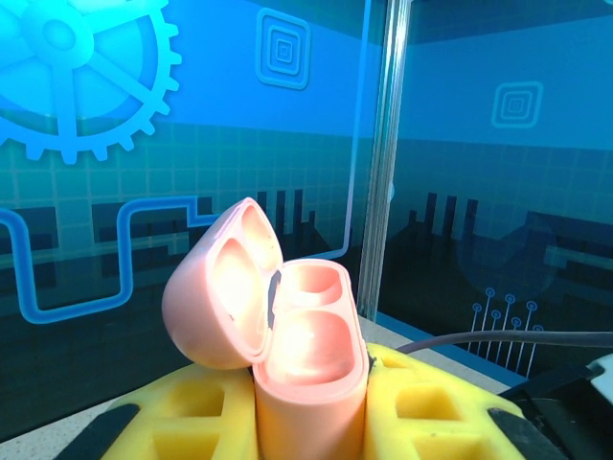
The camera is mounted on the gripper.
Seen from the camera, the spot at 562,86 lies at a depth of 59 centimeters.
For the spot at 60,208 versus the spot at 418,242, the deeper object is the spot at 418,242.
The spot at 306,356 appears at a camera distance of 8 centimeters.
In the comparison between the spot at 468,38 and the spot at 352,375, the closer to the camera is the spot at 352,375.
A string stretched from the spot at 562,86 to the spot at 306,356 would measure 70 centimeters.
